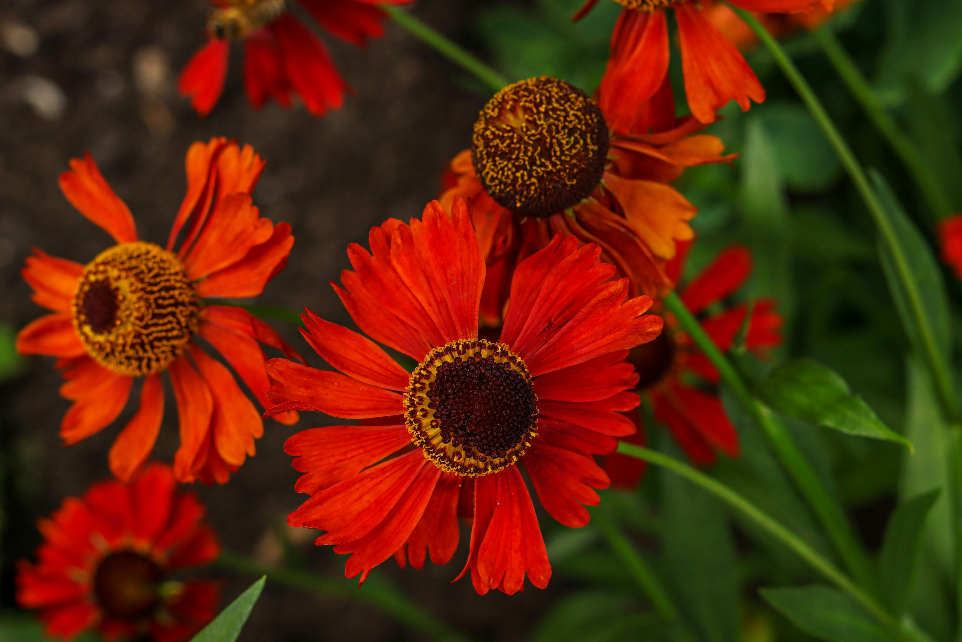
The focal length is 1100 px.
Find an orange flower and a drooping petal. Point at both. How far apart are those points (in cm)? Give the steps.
Orange flower: pixel (461, 401), depth ≈ 16.0 cm
Drooping petal: pixel (330, 392), depth ≈ 15.8 cm
Difference across the image ≈ 1.9 cm
Depth difference = 16.0 - 15.8 = 0.2 cm
Total distance = √(difference across the image² + depth difference²) = √(1.9² + 0.2²) = 1.9 cm
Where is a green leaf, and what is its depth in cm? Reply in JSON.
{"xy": [918, 272], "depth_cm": 21.3}
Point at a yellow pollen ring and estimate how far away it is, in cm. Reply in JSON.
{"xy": [471, 407], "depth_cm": 15.9}
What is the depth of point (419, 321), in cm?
16.3
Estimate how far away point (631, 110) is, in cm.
16.7
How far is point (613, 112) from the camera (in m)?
0.168
